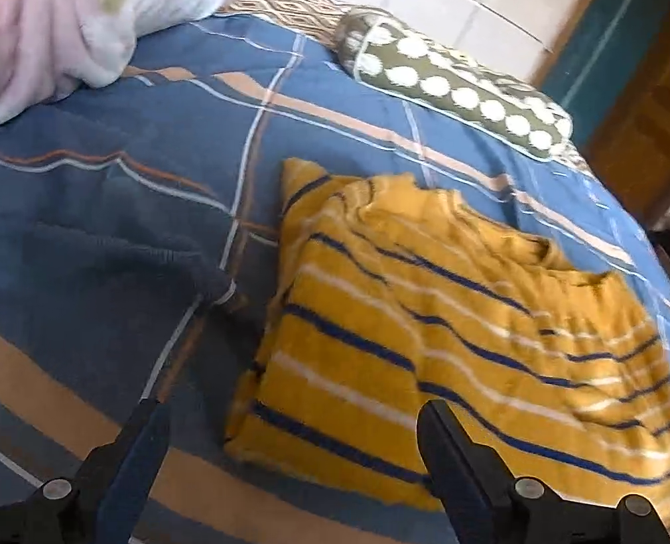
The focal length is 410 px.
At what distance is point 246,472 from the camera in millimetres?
151

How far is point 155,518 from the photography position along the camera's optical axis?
0.398ft

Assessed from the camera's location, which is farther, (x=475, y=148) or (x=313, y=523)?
(x=475, y=148)

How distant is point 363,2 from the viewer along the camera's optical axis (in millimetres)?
1707

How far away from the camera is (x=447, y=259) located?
0.26m

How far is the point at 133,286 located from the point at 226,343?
54mm

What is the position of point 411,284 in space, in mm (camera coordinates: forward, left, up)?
(216, -41, -7)

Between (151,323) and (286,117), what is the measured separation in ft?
0.90

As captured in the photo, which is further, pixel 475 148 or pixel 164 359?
pixel 475 148

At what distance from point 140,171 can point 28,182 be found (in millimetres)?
75

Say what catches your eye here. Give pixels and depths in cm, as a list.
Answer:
- blue plaid cover [46,223]: 17.9 cm

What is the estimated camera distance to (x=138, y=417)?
0.09 m

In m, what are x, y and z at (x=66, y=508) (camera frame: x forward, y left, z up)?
(0.056, 0.051, -0.045)

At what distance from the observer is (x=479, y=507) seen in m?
0.07

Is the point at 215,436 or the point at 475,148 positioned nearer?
the point at 215,436

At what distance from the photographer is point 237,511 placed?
0.14 metres

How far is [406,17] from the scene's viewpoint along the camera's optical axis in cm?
174.9

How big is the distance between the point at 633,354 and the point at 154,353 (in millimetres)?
405
